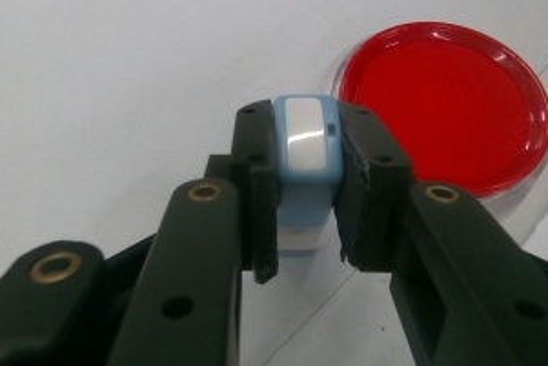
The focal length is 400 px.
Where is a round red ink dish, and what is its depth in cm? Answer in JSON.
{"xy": [446, 106], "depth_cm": 14.2}
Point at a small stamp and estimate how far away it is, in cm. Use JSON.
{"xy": [306, 150], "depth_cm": 9.7}
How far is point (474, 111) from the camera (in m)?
0.141
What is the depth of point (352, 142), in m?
0.091
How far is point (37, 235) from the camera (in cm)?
13.5
